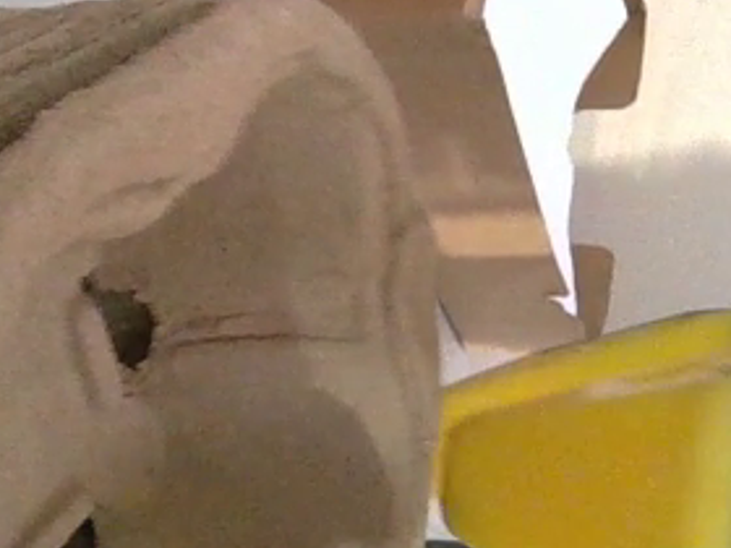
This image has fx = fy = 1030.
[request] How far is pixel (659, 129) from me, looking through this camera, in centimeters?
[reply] 63.4 cm, roughly.
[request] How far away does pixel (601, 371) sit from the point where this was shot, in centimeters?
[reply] That's 18.0 cm.
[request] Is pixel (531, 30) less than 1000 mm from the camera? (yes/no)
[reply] Yes
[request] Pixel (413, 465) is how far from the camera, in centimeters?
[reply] Maybe 16.3 cm.
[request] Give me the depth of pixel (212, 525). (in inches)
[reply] It's 6.1 in away.
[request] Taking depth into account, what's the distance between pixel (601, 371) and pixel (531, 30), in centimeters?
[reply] Around 28.9 cm.
